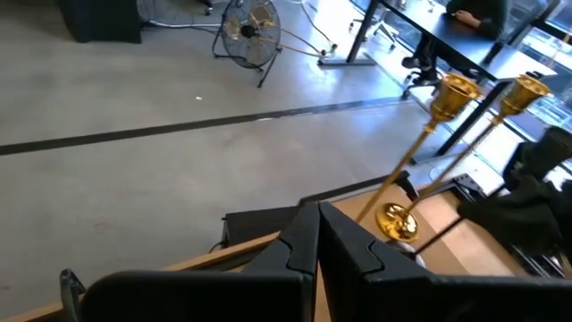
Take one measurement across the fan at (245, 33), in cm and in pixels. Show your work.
Actual span ≈ 51.0 cm
Edges: (222, 20), (279, 52)
Span in the image = √((279 − 222)² + (52 − 20)²) = 65 px
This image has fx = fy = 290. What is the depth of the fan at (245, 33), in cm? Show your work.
Distance = focal length × actual span / span in the image = 290 × 51.0 / 65 = 227.5 cm
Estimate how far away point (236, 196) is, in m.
1.568
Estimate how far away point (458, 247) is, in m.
0.618
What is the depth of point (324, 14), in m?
3.775
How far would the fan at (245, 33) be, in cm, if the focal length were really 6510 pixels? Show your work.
Distance = focal length × actual span / span in the image = 6510 × 51.0 / 65 = 5107.8 cm
